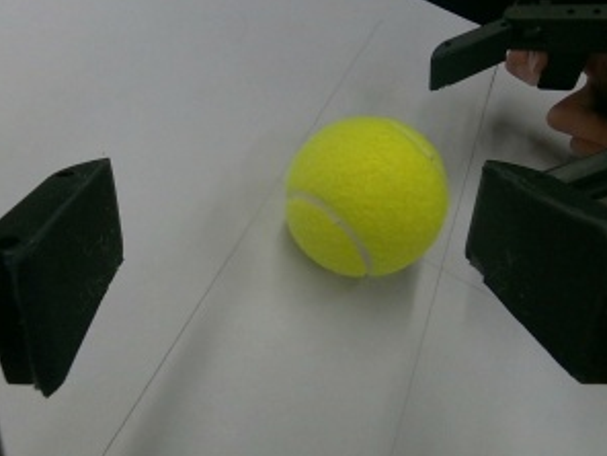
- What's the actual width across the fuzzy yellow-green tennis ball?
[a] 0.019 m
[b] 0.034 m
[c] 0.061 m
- c
